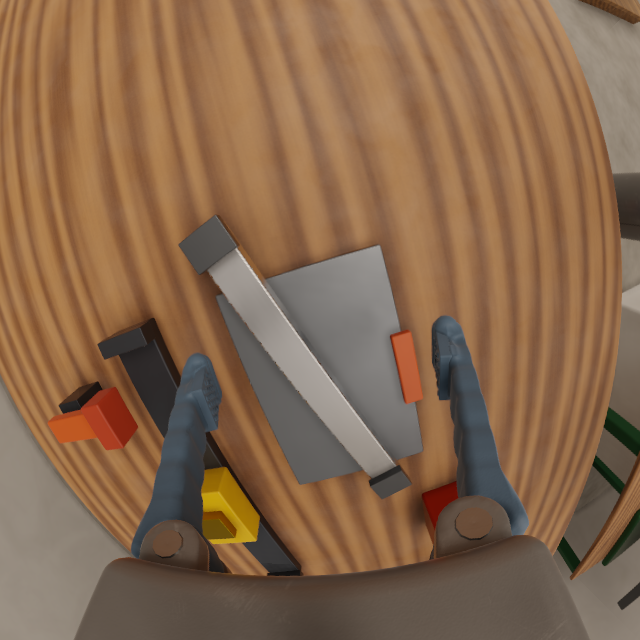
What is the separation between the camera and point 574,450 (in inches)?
13.39

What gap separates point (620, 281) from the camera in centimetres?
26.2

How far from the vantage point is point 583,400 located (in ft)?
1.019

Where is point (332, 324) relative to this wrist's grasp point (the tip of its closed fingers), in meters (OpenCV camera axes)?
(0.009, -0.019, 0.079)

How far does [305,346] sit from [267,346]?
2.9 centimetres

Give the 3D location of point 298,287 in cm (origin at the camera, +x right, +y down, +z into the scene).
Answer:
(-1.7, -2.6, 24.4)

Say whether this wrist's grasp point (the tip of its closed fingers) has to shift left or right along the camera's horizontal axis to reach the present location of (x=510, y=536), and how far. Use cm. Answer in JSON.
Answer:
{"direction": "right", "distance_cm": 3.8}

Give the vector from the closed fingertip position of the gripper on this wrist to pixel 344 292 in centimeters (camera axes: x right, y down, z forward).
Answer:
(1.9, -4.4, 7.1)

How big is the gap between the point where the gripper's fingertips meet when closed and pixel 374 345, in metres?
0.097

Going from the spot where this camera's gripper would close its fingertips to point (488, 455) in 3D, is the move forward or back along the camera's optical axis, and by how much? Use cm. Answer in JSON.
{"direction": "back", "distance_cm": 9.9}

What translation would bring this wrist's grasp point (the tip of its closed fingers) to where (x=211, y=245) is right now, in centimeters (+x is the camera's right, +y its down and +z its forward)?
(-7.7, -7.4, 2.9)

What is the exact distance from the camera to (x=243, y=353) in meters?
0.259

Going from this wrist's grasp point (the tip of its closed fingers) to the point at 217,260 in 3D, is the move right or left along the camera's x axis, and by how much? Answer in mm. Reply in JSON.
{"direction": "left", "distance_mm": 73}

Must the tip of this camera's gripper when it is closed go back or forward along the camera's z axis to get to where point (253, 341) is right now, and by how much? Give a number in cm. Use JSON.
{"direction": "forward", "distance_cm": 8.1}

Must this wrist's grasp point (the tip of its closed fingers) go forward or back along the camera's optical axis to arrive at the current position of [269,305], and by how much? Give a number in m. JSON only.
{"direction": "forward", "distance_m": 0.054}

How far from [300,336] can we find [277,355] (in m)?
0.024

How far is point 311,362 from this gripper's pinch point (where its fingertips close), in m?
0.070

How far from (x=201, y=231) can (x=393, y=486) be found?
288mm

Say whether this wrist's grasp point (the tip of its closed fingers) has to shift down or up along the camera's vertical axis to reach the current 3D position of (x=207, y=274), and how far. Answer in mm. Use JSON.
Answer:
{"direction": "up", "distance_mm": 61}

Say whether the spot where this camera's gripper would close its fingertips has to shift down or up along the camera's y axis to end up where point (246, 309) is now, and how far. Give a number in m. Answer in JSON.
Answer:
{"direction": "up", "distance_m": 0.030}
